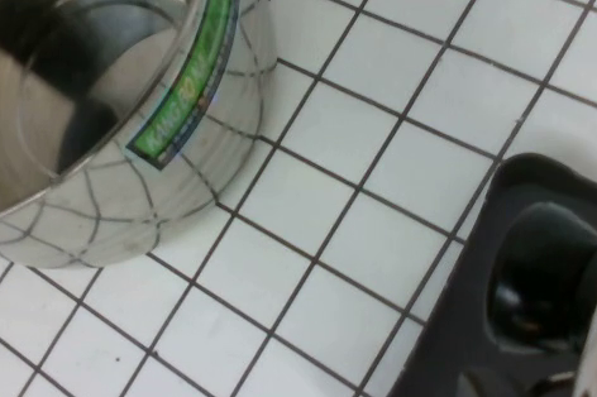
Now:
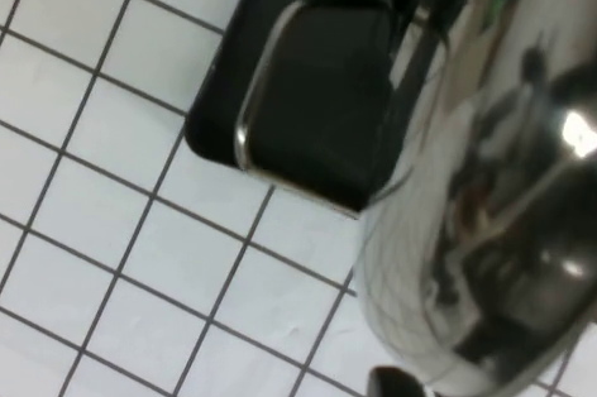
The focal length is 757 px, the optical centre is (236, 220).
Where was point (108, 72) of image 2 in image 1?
[282, 335]
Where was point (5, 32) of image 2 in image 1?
[192, 284]
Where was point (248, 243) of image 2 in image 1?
out of view
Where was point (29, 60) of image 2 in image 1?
[210, 313]
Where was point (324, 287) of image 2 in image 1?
out of view
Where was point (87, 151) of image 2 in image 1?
out of view
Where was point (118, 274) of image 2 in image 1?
out of view
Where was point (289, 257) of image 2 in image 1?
out of view
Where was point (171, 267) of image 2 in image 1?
out of view
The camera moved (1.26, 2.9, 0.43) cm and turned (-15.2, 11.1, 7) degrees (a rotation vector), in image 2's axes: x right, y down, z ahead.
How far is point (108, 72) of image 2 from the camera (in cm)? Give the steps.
Same point in image 1: (282, 335)
Lens distortion: small
Corrected for the turn = (282, 335) rotated by (15.2, -11.1, -7) degrees = (136, 135)
Parallax in y = 135 − 72 = 63 px
Pixels from centre = 135 − 220 = -85 px
Depth = (focal length × move down − pixels from centre × move ahead) / parallax = (757 × 2.9 − (-85) × 0.43) / 63 = (2195.3 − (-36.55)) / 63 = 2231.85 / 63 = 35.4 cm
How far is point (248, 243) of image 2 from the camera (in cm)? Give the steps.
Same point in image 1: out of view, so can't triangulate
Estimated depth ≈ 35.1 cm
